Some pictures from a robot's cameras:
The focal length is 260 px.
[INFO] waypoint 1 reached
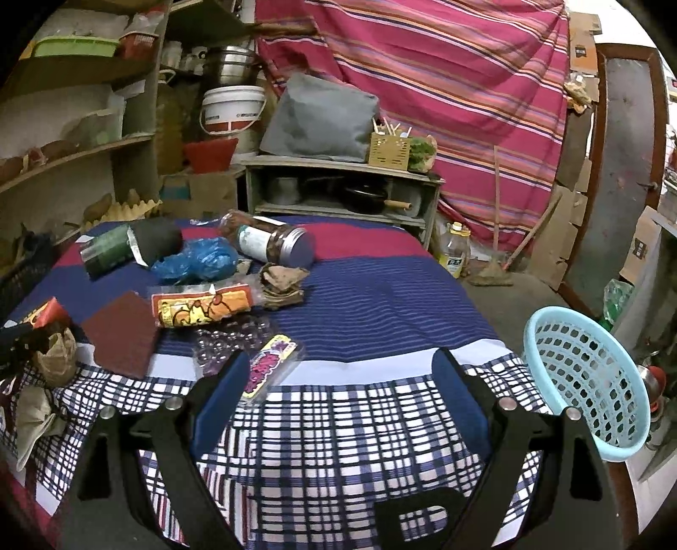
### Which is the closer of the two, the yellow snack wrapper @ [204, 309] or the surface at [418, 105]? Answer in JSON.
{"estimate": "yellow snack wrapper @ [204, 309]"}

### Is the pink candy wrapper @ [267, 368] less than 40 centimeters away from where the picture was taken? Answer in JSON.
{"estimate": true}

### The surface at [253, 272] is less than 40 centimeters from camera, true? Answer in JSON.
{"estimate": true}

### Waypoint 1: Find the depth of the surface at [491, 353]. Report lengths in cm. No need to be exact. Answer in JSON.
{"estimate_cm": 22}

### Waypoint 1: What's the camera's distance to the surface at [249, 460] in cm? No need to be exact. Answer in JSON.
{"estimate_cm": 13}

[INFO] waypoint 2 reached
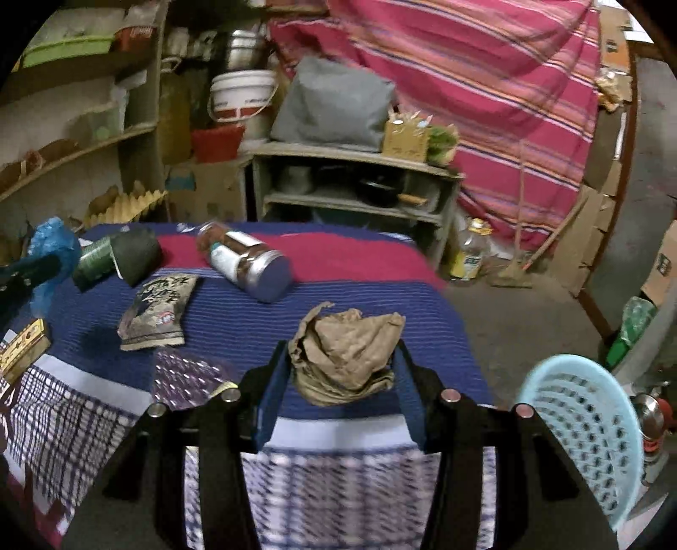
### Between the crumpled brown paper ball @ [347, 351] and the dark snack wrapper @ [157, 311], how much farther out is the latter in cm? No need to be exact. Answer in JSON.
{"estimate_cm": 12}

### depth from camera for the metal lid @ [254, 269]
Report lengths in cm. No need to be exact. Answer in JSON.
{"estimate_cm": 26}

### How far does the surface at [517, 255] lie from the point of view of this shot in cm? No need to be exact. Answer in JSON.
{"estimate_cm": 126}

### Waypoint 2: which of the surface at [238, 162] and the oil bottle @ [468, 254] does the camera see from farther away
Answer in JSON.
{"estimate": "oil bottle @ [468, 254]"}

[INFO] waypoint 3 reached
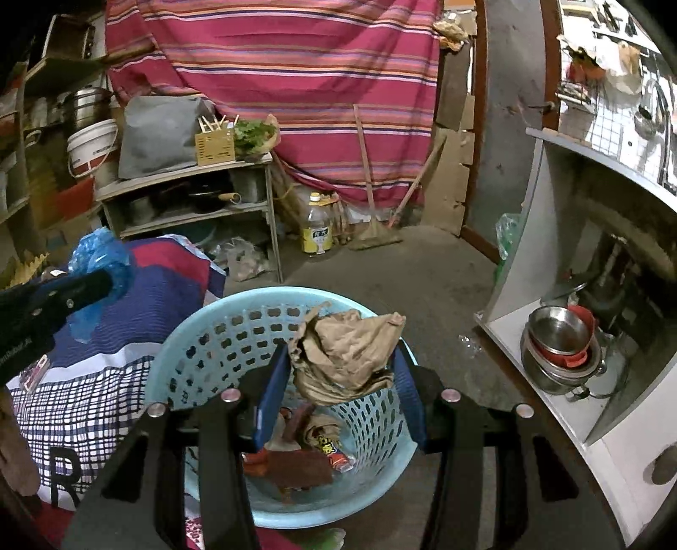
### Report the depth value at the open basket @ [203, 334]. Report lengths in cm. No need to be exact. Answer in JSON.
{"estimate_cm": 26}

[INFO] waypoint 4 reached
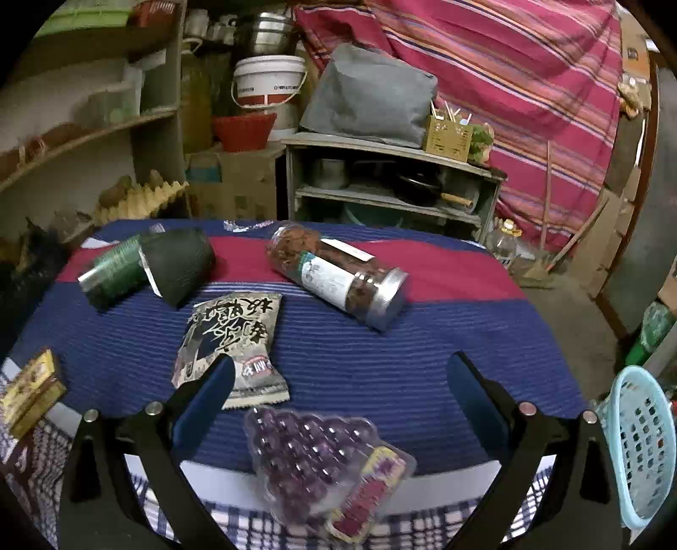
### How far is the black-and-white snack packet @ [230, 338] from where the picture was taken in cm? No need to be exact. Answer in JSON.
{"estimate_cm": 19}

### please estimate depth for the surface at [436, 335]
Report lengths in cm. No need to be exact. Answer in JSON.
{"estimate_cm": 23}

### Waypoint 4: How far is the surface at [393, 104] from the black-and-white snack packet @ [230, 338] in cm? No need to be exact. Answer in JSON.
{"estimate_cm": 85}

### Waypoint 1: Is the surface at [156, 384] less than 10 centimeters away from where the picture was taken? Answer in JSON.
{"estimate": false}

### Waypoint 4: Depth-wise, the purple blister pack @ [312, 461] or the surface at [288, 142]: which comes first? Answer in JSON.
{"estimate": "purple blister pack @ [312, 461]"}

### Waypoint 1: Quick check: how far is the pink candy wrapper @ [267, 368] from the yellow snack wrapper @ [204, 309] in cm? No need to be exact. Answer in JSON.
{"estimate_cm": 8}

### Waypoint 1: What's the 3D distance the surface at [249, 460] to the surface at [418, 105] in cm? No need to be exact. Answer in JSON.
{"estimate_cm": 141}

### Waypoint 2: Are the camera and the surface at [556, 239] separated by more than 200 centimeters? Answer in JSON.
{"estimate": false}

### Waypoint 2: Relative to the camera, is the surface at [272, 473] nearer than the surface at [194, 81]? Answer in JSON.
{"estimate": true}

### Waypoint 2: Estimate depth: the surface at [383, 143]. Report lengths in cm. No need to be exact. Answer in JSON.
{"estimate_cm": 82}

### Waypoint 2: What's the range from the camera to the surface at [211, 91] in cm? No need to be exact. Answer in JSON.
{"estimate_cm": 83}

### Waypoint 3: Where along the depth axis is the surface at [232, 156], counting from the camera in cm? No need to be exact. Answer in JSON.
{"estimate_cm": 85}

